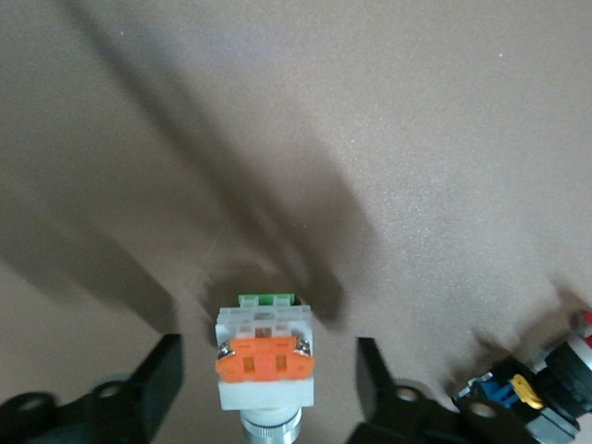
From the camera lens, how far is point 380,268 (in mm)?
157

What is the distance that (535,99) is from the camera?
0.434 ft

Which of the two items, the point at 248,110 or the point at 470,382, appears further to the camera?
the point at 470,382

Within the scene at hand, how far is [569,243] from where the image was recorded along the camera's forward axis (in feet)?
0.51

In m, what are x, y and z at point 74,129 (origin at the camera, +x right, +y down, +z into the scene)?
(-0.078, -0.032, 0.131)

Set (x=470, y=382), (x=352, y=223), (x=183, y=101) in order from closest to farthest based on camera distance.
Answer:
(x=183, y=101) → (x=352, y=223) → (x=470, y=382)

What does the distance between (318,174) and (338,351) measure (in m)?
0.08

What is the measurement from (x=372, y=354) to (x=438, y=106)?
0.09 m

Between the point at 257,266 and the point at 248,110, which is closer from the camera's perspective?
the point at 248,110

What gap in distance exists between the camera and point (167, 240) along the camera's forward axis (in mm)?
148

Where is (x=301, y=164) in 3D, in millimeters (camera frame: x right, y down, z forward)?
(2, -21, 139)

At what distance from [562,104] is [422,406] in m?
0.11

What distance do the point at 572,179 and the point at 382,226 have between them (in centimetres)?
7.5

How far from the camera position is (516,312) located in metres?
0.17

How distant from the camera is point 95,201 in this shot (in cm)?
14.1

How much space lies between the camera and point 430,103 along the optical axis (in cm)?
13.2

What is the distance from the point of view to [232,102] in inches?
5.10
